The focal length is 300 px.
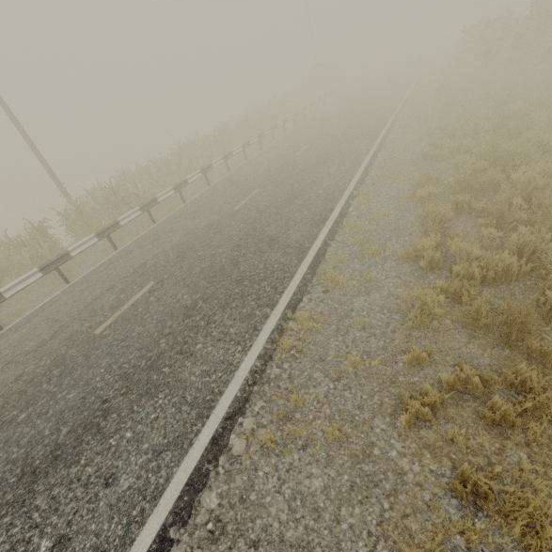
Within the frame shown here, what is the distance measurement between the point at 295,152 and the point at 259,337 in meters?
12.2

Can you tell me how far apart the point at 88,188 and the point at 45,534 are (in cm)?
3404

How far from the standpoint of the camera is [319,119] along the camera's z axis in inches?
852

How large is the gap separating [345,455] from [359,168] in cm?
960

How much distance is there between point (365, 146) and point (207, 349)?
37.5 ft

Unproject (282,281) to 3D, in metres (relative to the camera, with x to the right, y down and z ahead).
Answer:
(0.13, 0.12, 6.10)

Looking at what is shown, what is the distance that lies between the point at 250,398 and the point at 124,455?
1.71 metres

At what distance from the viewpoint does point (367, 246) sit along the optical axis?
668 centimetres

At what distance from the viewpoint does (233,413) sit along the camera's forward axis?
13.1ft

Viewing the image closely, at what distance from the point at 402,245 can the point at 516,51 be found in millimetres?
22283

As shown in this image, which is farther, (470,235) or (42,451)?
(470,235)

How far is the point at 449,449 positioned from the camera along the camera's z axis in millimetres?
3111

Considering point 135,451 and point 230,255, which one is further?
point 230,255

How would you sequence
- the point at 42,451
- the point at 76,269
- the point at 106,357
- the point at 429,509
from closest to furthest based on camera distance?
the point at 429,509 → the point at 42,451 → the point at 106,357 → the point at 76,269

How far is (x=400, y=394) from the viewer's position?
146 inches

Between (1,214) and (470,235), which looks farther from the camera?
(1,214)

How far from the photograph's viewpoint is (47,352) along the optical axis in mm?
6028

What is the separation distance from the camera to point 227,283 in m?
6.48

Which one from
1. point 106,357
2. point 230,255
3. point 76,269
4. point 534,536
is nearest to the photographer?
point 534,536

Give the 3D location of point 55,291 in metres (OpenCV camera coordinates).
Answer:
(-6.81, 0.50, 9.17)
